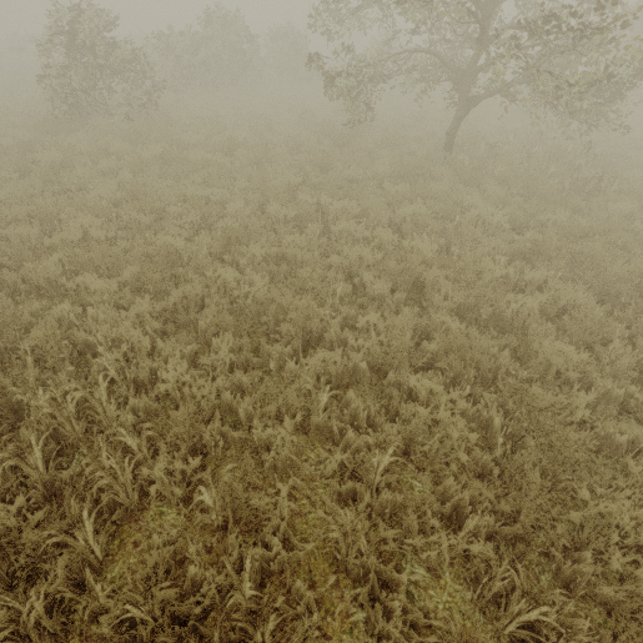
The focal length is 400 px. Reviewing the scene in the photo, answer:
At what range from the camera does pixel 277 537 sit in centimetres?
333

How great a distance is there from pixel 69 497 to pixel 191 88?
20087mm

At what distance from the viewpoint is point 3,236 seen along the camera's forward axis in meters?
7.08

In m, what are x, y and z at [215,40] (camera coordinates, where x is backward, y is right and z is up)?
(-18.01, -5.03, 13.33)

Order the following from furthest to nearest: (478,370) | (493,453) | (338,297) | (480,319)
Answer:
(338,297)
(480,319)
(478,370)
(493,453)

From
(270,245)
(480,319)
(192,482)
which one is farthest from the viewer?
(270,245)

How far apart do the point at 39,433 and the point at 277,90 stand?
68.0 ft

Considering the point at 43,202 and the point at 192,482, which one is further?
the point at 43,202

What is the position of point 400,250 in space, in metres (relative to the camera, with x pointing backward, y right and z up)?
(-7.28, 1.43, 1.33)

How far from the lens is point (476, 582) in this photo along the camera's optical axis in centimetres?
325

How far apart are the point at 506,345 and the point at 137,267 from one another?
541cm

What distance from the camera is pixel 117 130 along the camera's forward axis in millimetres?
12620

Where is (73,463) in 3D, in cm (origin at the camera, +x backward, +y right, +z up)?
(-392, -242, -137)

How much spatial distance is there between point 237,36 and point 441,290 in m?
19.9

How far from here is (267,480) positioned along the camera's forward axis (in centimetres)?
391

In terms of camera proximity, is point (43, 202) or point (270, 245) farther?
point (43, 202)

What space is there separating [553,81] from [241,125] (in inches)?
386

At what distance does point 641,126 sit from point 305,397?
60.1 feet

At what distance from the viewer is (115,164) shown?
9.75 metres

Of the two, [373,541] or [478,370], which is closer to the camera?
[373,541]

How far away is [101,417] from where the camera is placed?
4.02 metres

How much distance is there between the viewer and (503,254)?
743 centimetres

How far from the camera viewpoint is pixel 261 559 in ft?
10.3
